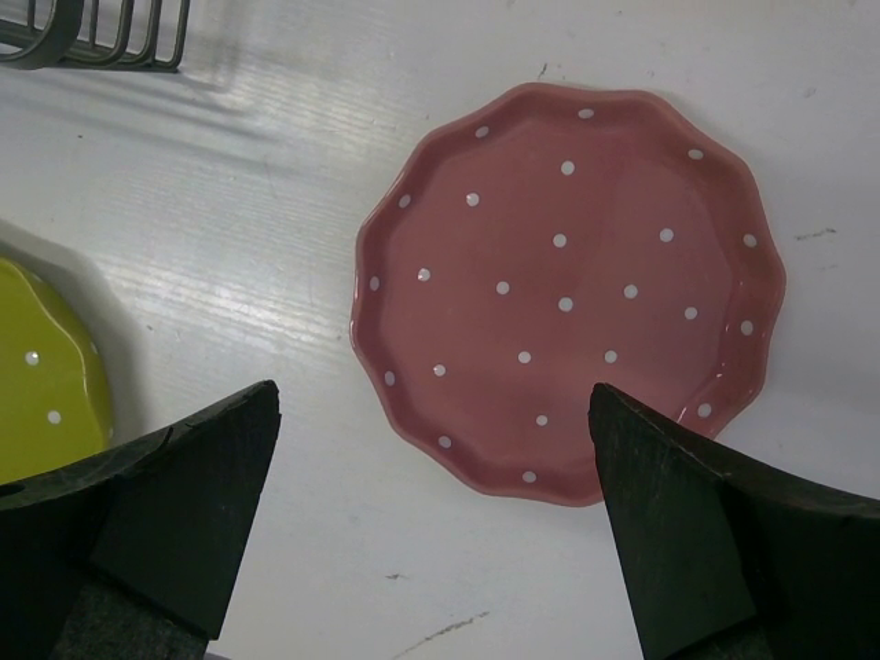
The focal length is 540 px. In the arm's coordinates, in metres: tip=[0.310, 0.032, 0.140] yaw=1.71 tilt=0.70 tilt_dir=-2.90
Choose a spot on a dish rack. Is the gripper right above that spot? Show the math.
Dish rack: pixel (44, 33)
Spot straight below the gripper: (465, 320)
Gap right in the image ≈ -0.119 m
Gap up in the image ≈ 0.103 m
Image right, in the arm's axes = (cos(yaw), sin(yaw)) = (cos(1.71), sin(1.71)) = (-0.139, 0.990)
Image up, in the arm's axes = (-sin(yaw), cos(yaw)) = (-0.990, -0.139)
Move = gap right × image right + gap up × image up = -0.119 × (-0.139, 0.990) + 0.103 × (-0.990, -0.139) = (-0.085, -0.132) m
Target = tip + move = (0.310, 0.032) + (-0.085, -0.132) = (0.225, -0.100) m
Distance to move = √((-0.085)² + (-0.132)²) = 0.157 m
Lined up (within 0.02 m)? 0.157 ≥ 0.02, so no
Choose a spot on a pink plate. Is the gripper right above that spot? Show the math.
Pink plate: pixel (567, 241)
Spot straight below the gripper: (465, 320)
Gap right in the image ≈ 0.049 m
Gap up in the image ≈ 0.039 m
Image right, in the arm's axes = (cos(yaw), sin(yaw)) = (cos(1.71), sin(1.71)) = (-0.139, 0.990)
Image up, in the arm's axes = (-sin(yaw), cos(yaw)) = (-0.990, -0.139)
Move = gap right × image right + gap up × image up = 0.049 × (-0.139, 0.990) + 0.039 × (-0.990, -0.139) = (-0.045, 0.043) m
Target = tip + move = (0.310, 0.032) + (-0.045, 0.043) = (0.265, 0.075) m
Distance to move = √((-0.045)² + 0.043²) = 0.062 m
Lined up (within 0.02 m)? 0.062 ≥ 0.02, so no
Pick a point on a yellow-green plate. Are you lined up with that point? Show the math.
Yellow-green plate: pixel (57, 411)
Spot straight below the gripper: (465, 320)
Gap right in the image ≈ -0.227 m
Gap up in the image ≈ -0.053 m
Image right, in the arm's axes = (cos(yaw), sin(yaw)) = (cos(1.71), sin(1.71)) = (-0.139, 0.990)
Image up, in the arm's axes = (-sin(yaw), cos(yaw)) = (-0.990, -0.139)
Move = gap right × image right + gap up × image up = -0.227 × (-0.139, 0.990) + (-0.053) × (-0.990, -0.139) = (0.084, -0.217) m
Target = tip + move = (0.310, 0.032) + (0.084, -0.217) = (0.394, -0.185) m
Distance to move = √(0.084² + (-0.217)²) = 0.233 m
Lined up (within 0.02 m)? 0.233 ≥ 0.02, so no
